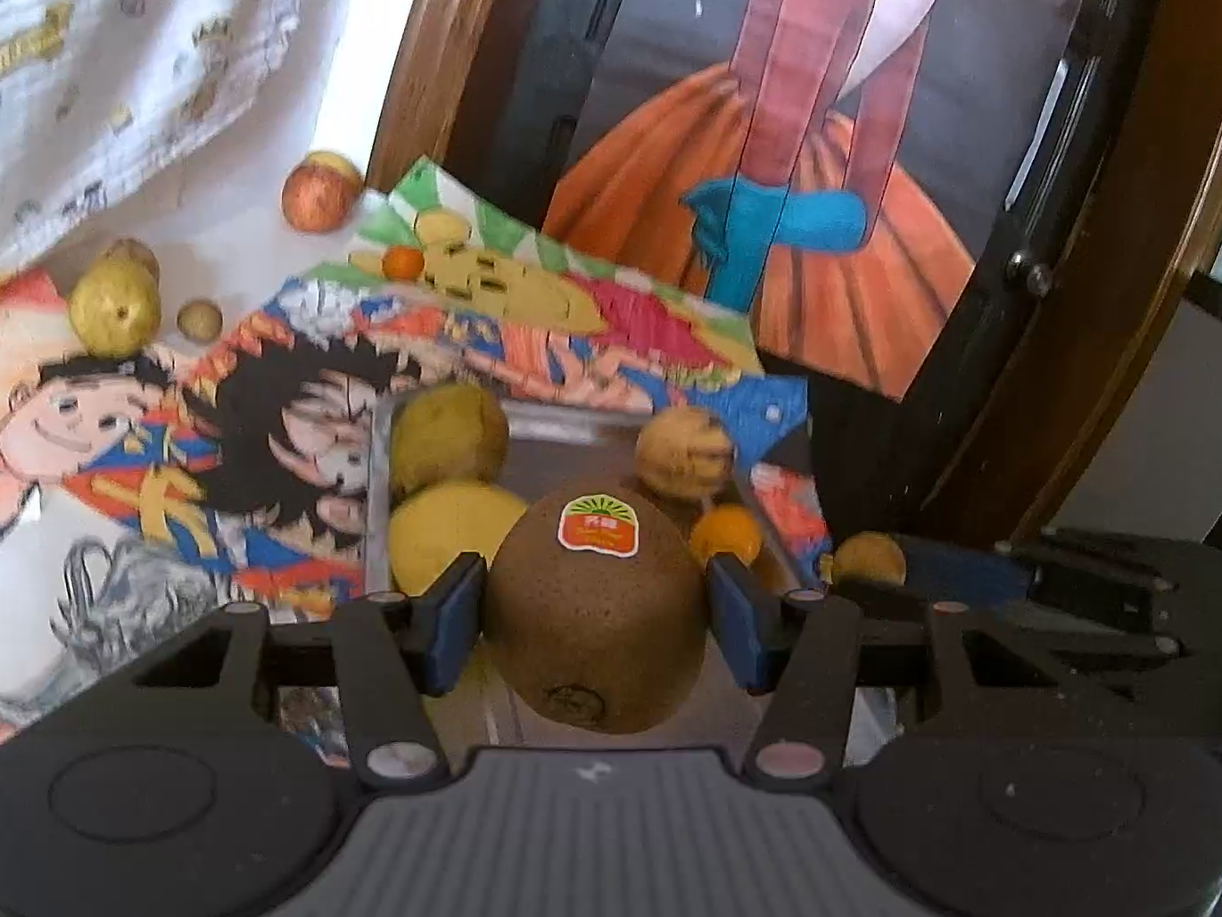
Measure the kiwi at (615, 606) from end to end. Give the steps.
Physical span: about 4.6 cm
Opposite edges: (486, 588), (706, 620)
Apparent span = sqrt((706 - 486)^2 + (620 - 588)^2) = 222 px
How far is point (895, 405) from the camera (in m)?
0.952
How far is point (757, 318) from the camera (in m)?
0.898
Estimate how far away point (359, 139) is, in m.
0.599
